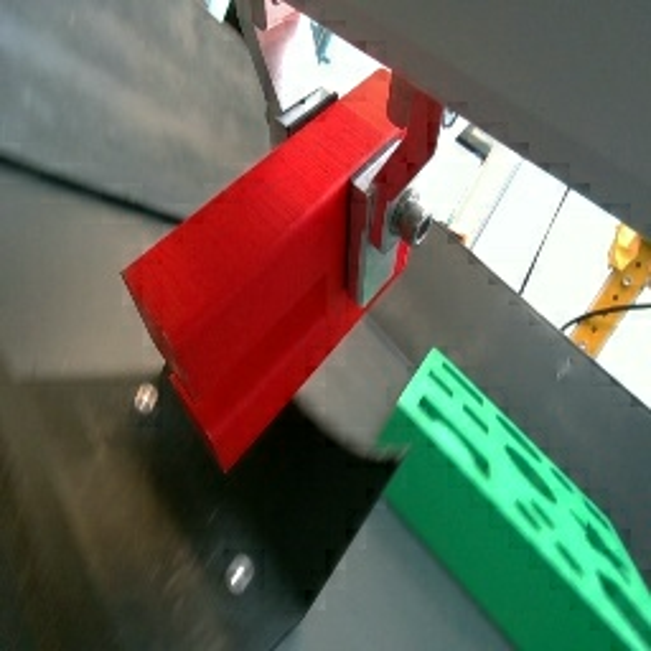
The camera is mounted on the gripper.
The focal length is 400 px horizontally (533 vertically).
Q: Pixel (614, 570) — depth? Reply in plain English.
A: From the lens, pixel (614, 570) is about 30.6 cm away.
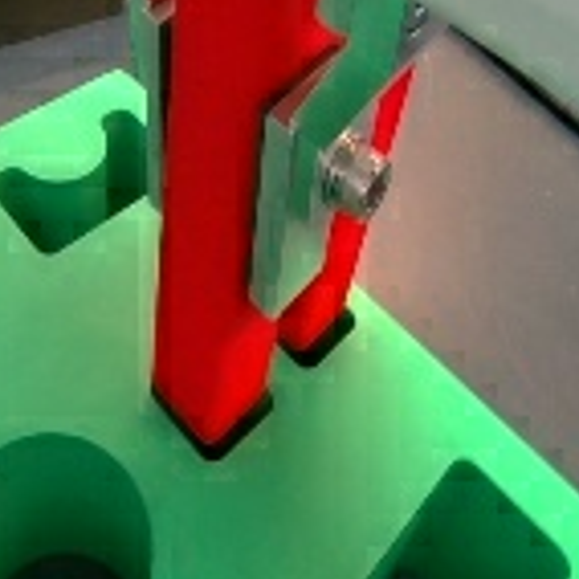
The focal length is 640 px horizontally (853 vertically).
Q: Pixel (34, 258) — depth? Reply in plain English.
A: From the lens, pixel (34, 258) is about 19.3 cm away.
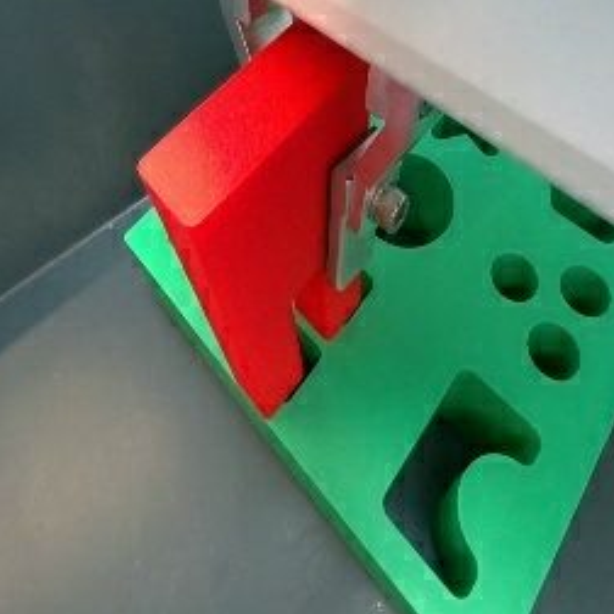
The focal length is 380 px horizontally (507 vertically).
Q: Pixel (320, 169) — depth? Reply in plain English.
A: From the lens, pixel (320, 169) is about 11.4 cm away.
